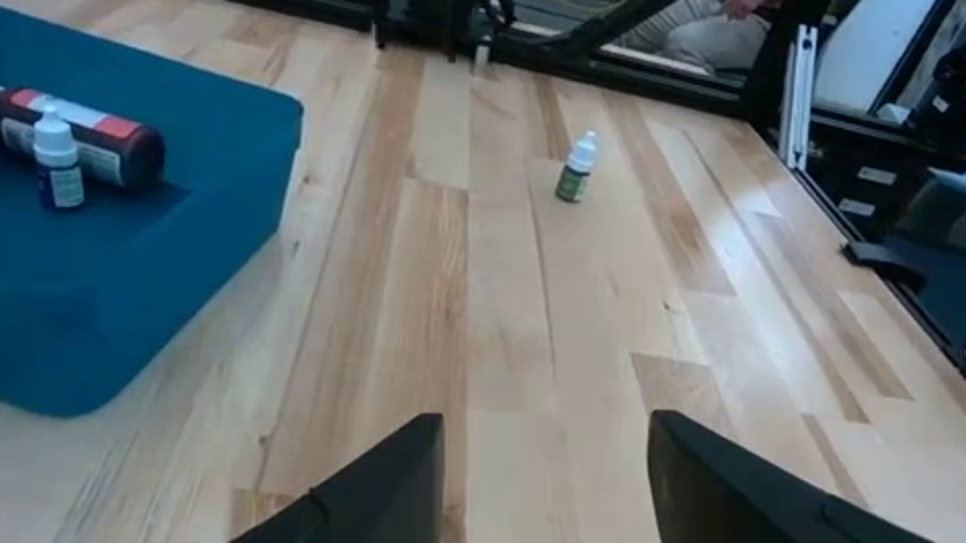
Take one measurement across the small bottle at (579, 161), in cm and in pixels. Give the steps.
Real size ~ 4.8 cm
Endpoints: (566, 199), (590, 132)
Size in the image = sqrt((590 - 566)**2 + (199 - 132)**2) = 71 px
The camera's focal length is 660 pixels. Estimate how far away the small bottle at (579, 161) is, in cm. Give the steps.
Distance = focal length * real size / size in the image = 660 * 4.8 / 71 = 44.6 cm
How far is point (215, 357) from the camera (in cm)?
27.7
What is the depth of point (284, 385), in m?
0.275
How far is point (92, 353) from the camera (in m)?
0.224
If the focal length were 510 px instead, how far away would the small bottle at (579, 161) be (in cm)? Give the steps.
Distance = focal length * real size / size in the image = 510 * 4.8 / 71 = 34.5 cm
